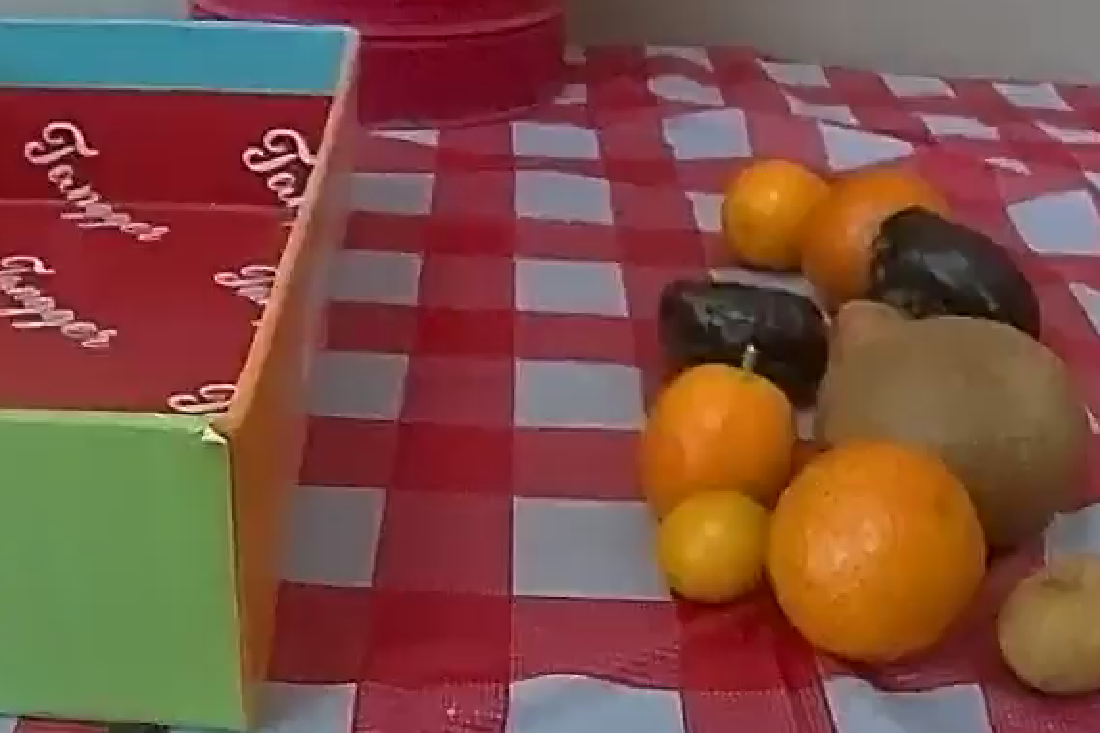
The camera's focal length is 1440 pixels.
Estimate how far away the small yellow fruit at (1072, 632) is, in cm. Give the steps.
Physical size: about 2.5 cm
Edges: (1072, 555), (1072, 695)
Apparent size = 695 - 555 = 140 px
Depth = focal length * physical size / apparent size = 1440 * 2.5 / 140 = 25.7 cm
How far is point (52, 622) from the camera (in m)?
0.205
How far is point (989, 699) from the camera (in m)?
0.249
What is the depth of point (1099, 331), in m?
0.400
